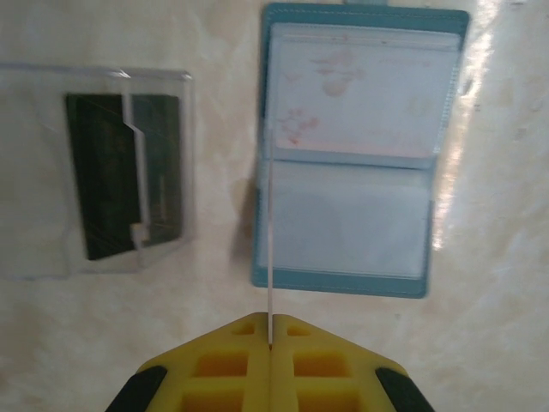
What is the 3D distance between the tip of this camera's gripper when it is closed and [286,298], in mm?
146

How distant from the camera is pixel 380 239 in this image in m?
0.19

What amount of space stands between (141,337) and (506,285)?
0.861 feet

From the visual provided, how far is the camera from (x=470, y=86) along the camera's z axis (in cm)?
18.2

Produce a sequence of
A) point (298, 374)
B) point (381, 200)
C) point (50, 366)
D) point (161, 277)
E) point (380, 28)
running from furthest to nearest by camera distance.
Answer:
point (50, 366), point (161, 277), point (381, 200), point (380, 28), point (298, 374)

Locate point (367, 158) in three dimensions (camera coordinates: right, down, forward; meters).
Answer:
(0.055, -0.028, 0.190)

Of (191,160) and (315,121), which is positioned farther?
(191,160)

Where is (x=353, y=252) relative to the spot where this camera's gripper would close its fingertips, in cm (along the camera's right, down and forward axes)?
(4.8, -0.9, 10.0)

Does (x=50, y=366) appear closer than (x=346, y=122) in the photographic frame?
No

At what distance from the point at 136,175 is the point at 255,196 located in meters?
0.07

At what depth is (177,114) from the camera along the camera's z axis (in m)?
0.19

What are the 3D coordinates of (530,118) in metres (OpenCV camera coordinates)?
(0.146, -0.050, 0.186)

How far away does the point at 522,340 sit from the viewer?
23.7 centimetres

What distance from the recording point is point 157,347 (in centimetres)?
25.9

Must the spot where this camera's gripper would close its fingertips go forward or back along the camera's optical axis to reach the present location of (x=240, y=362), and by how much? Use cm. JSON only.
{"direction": "back", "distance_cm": 2.3}

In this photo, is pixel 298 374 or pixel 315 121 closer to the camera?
pixel 298 374

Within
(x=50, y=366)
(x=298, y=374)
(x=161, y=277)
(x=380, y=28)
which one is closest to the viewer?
(x=298, y=374)

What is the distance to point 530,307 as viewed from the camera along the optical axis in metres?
0.23

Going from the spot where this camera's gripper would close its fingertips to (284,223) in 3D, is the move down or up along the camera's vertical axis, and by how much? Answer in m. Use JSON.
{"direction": "up", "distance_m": 0.026}

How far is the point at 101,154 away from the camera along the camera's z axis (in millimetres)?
162

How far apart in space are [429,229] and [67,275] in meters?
0.24

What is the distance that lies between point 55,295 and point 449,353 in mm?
294

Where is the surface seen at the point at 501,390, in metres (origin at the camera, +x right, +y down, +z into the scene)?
(0.177, 0.138, 0.254)

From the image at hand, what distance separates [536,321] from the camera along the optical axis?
231mm

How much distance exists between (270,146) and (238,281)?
0.10 m

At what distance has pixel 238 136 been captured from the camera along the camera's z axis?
0.655 feet

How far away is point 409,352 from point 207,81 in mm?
232
